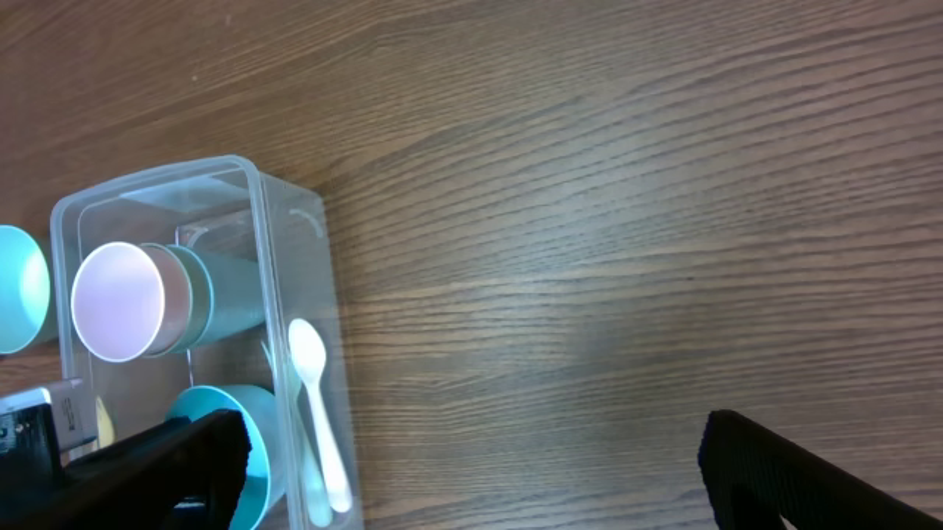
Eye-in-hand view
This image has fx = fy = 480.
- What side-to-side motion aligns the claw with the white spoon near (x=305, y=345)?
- left: 129 mm
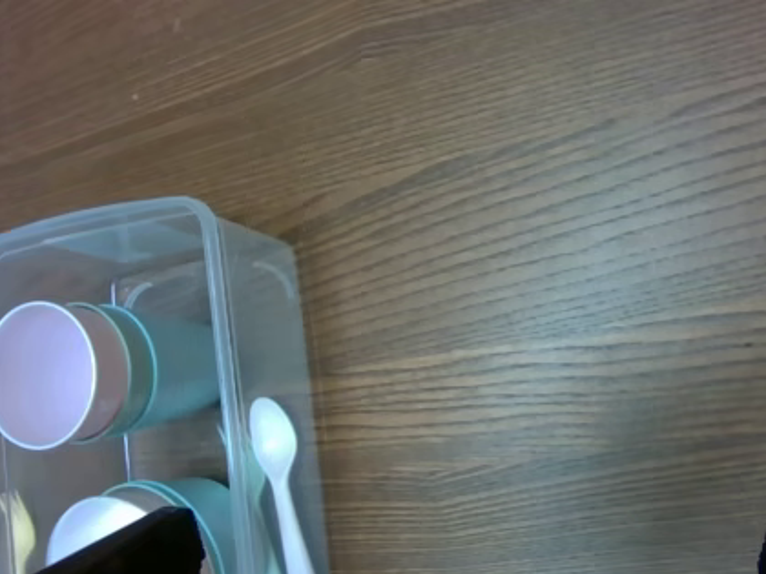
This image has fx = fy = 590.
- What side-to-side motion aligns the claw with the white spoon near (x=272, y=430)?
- left: 130 mm
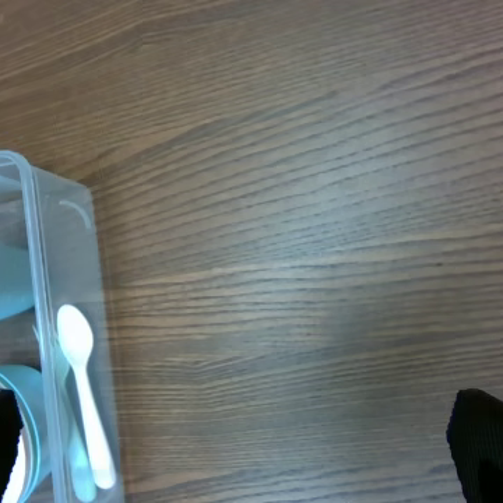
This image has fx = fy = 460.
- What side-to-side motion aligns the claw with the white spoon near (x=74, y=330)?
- left: 129 mm
